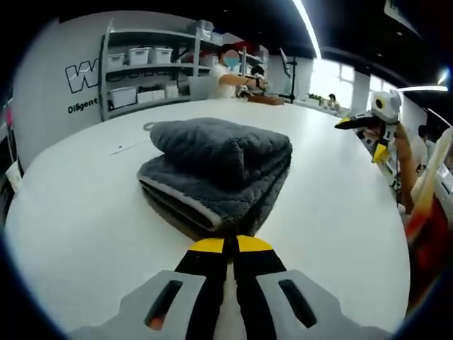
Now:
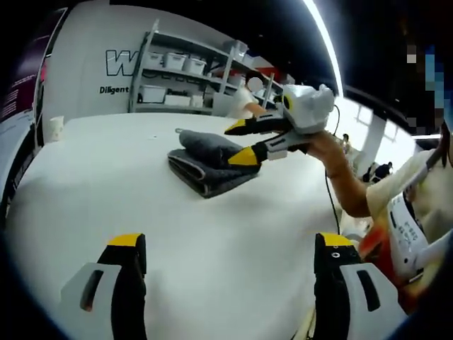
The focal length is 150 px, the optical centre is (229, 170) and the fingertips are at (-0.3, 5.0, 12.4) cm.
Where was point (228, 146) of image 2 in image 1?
[248, 135]
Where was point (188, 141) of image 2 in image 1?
[167, 139]
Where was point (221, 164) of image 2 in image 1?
[244, 177]
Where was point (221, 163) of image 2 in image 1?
[245, 174]
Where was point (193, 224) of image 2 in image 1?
out of view
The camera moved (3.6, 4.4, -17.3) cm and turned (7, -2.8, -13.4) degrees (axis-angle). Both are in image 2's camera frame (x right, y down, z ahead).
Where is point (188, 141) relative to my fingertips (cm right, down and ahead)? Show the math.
Match in image 1: (167, 139)
Lens distortion: small
With the camera's turn undone = (167, 139) rotated by (-7, 2.8, 13.4) degrees = (183, 146)
Shift in x = 183 − 188 = -5 px, too small to triangulate
Depth ≈ 34.5 cm
Right of the camera ≈ -9.7 cm
Down from the camera ≈ -6.9 cm
Offset = (right, down, depth) − fingertips = (-9.7, -6.9, 34.5) − (-0.3, 5.0, 12.4) = (-9.4, -11.9, 22.1) cm
Would the fingertips close on that exact spot? no
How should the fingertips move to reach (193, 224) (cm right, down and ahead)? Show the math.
Match in image 1: out of view, so can't triangulate
Depth ≈ 19.9 cm
Right of the camera ≈ -5.1 cm
Down from the camera ≈ 7.7 cm
Offset = (right, down, depth) − fingertips = (-5.1, 7.7, 19.9) − (-0.3, 5.0, 12.4) = (-4.8, 2.7, 7.5) cm
Would the fingertips close on that exact spot? no
